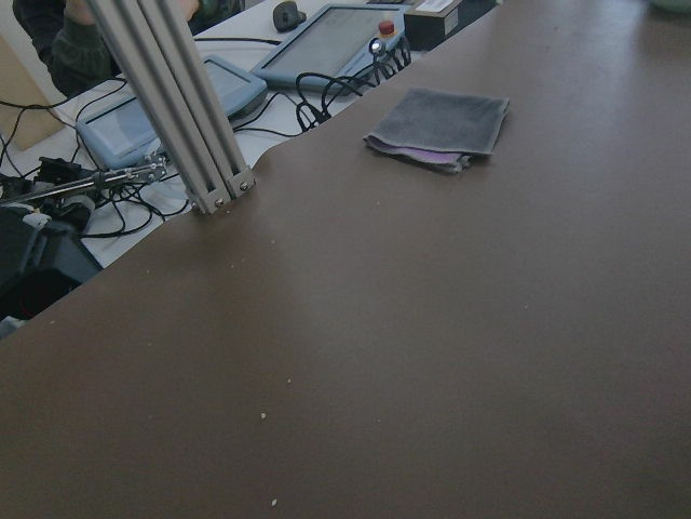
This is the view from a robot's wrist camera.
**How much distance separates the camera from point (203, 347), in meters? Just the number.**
0.442

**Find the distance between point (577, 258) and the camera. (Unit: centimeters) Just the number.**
45.3

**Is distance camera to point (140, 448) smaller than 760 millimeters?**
Yes.

